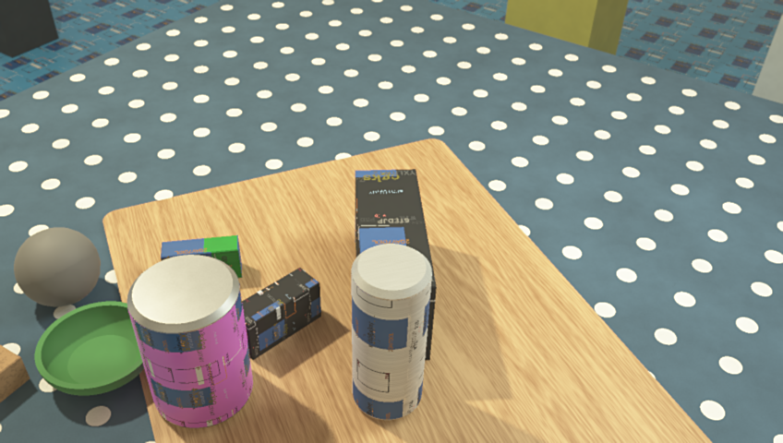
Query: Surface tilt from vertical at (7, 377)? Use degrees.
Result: 0 deg
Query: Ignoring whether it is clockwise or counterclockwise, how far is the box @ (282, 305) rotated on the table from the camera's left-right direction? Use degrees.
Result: 44 deg
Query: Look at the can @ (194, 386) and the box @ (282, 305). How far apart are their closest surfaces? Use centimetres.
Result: 0.7 cm
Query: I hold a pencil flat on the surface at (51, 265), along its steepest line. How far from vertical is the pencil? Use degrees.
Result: 43 deg
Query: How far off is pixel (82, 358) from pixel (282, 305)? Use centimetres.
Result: 16.2 cm
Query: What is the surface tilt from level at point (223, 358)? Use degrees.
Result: 90 deg
